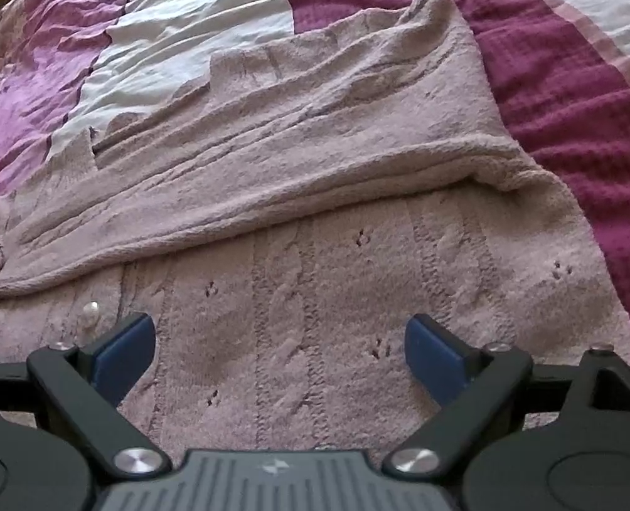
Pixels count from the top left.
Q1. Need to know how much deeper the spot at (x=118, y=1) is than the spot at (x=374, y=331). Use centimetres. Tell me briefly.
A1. It's 57.9 cm farther away.

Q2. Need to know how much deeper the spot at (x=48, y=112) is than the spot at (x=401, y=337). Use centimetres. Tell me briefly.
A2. It's 37.9 cm farther away.

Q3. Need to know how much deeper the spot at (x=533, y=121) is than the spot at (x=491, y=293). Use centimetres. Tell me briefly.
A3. It's 4.5 cm farther away.

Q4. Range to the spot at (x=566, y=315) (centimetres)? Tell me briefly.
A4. Somewhere near 14.0 cm.

